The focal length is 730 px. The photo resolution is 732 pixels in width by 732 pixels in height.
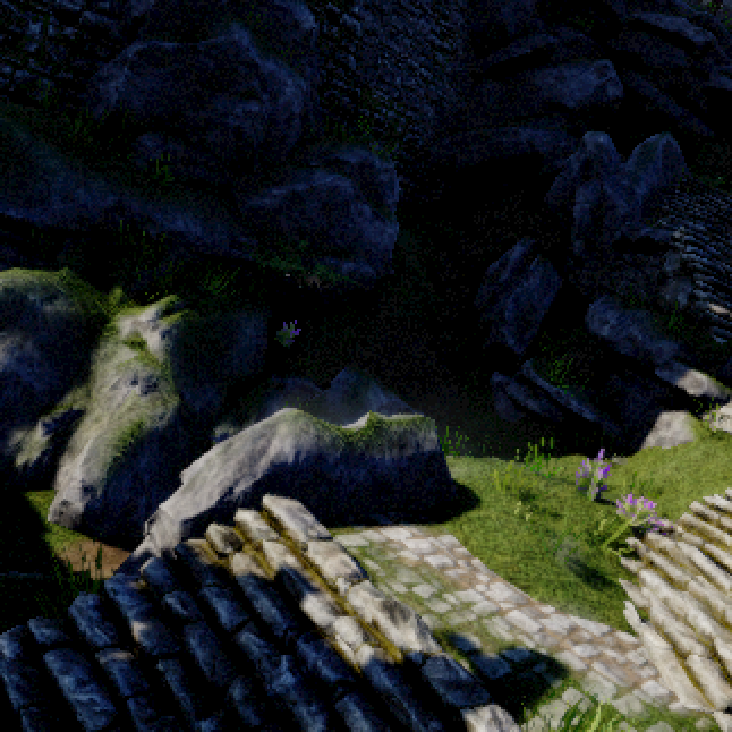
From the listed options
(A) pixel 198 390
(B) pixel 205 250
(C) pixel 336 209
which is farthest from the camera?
(C) pixel 336 209

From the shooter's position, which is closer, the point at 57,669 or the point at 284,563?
the point at 57,669

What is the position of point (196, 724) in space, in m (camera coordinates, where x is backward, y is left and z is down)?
(-5.82, 1.30, 2.77)

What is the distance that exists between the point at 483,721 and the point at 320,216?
41.6ft

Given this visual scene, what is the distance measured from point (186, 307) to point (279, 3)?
27.7 ft

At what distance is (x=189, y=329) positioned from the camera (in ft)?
41.6

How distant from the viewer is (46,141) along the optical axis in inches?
529

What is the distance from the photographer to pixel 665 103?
24635mm

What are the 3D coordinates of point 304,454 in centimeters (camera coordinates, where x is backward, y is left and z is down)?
(-812, 65, 97)

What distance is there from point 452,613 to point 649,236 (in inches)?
502

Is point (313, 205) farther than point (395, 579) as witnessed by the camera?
Yes

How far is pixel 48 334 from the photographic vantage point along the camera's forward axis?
37.5ft

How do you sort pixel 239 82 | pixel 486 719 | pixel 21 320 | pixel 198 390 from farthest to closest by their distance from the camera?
pixel 239 82
pixel 198 390
pixel 21 320
pixel 486 719

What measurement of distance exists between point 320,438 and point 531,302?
11.7 metres

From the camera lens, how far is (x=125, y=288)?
505 inches

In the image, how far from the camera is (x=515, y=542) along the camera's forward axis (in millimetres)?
9032

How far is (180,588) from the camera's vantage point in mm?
7007

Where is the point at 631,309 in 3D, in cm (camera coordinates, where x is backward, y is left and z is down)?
(-1563, -588, -126)

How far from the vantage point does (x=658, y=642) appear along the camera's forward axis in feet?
25.8

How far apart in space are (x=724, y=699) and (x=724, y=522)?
3358 millimetres

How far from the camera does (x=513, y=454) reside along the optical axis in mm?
15016

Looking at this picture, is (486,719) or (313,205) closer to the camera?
(486,719)

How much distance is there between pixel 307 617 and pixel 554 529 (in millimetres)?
4127
